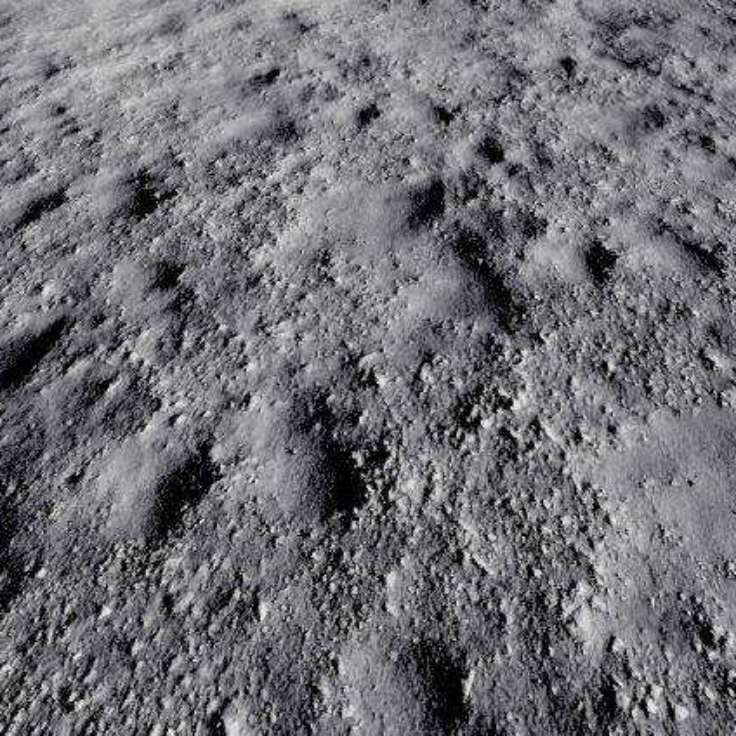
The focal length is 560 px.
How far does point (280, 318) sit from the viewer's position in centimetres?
488

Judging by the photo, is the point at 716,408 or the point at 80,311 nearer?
the point at 716,408

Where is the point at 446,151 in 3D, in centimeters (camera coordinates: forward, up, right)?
(679, 274, 101)

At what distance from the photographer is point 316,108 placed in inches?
304

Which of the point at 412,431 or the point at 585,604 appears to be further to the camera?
the point at 412,431

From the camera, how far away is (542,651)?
9.76 ft

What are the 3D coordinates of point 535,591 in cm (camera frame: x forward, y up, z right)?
(318, -126, 97)

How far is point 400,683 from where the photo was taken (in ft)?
9.74

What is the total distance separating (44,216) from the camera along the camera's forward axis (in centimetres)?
609

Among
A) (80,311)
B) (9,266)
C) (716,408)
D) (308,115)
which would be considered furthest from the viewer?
(308,115)

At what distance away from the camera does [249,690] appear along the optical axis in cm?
304

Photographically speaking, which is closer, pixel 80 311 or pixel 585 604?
pixel 585 604

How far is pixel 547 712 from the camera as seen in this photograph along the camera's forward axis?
2795 millimetres

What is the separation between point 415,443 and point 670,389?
2.02 meters

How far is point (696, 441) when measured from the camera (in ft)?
12.3

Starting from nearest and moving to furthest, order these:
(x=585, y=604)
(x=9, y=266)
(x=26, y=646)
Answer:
1. (x=585, y=604)
2. (x=26, y=646)
3. (x=9, y=266)

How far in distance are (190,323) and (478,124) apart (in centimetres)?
486

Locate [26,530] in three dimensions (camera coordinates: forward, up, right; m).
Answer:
(3.78, -1.00, -2.11)

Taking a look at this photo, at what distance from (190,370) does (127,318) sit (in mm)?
912

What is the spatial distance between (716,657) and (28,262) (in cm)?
627

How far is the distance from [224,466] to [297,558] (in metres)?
0.87

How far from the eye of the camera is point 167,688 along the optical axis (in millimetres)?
3099

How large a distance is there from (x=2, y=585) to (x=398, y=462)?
2426 millimetres
